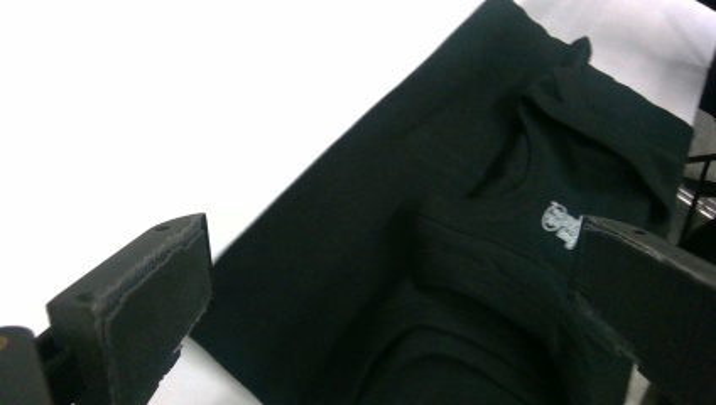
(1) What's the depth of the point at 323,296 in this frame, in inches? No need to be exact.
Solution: approx. 7 inches
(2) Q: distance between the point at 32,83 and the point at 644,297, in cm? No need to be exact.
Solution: approx. 30 centimetres
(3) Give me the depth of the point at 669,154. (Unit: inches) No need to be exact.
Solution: approx. 11 inches
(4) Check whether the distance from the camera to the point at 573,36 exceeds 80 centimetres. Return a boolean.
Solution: false
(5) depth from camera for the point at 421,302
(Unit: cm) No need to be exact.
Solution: approx. 19 centimetres
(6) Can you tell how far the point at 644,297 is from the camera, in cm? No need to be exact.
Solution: approx. 7 centimetres
